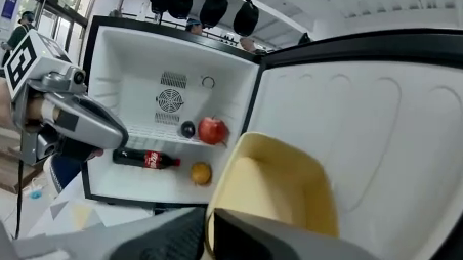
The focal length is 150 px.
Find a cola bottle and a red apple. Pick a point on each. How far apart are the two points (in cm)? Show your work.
Cola bottle: pixel (130, 158), depth ~ 51.5 cm
Red apple: pixel (212, 130), depth ~ 41.4 cm
Offset across the image ~ 30.8 cm
Depth offset = 51.5 - 41.4 = 10.1 cm
Total distance = sqrt(offset across the image**2 + depth offset**2) = sqrt(30.8**2 + 10.1**2) = 32.4 cm
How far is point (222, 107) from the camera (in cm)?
50.8
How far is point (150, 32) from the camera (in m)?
0.280
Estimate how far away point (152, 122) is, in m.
0.542
